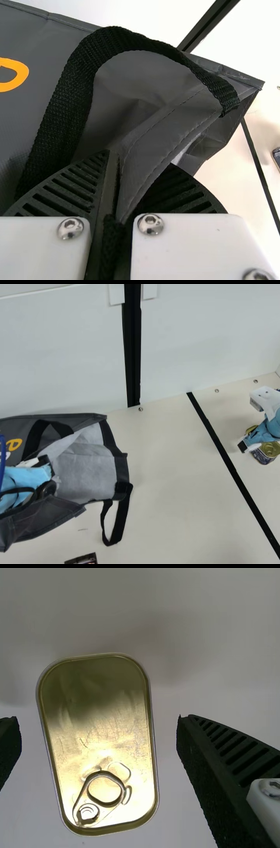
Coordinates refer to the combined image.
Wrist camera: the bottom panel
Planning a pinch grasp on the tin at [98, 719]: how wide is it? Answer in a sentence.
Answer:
It measures about 5.5 cm.
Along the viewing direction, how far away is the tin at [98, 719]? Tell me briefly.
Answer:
Somewhere near 11.5 cm.
